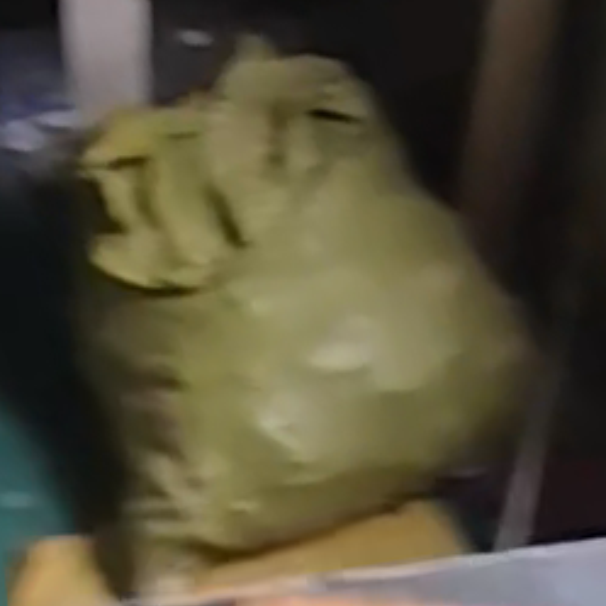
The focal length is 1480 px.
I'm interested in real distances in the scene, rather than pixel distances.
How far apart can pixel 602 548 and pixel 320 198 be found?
0.99 metres

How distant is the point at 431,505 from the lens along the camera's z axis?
197.1cm

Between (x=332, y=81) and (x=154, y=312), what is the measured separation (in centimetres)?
43.1

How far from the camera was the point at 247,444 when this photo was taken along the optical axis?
5.762 ft

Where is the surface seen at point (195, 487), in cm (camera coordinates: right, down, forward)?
(-12.8, 22.1, 177.3)

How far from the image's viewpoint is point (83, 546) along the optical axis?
187.0cm

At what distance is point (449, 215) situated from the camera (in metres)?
2.09

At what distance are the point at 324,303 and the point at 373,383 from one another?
5.39 inches

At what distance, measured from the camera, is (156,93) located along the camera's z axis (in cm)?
199.6

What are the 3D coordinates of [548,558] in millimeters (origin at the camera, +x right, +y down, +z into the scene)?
(159, 165, 961)

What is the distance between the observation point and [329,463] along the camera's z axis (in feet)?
5.94

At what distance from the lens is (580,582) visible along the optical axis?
36.99 inches

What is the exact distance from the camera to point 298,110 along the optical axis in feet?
6.65

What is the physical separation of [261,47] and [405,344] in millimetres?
496

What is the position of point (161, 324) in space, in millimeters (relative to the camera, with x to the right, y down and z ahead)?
(-182, 28, 1906)

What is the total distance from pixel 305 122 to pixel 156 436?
0.50 metres

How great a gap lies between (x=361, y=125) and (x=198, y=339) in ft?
1.33

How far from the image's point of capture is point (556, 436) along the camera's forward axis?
202.5 centimetres
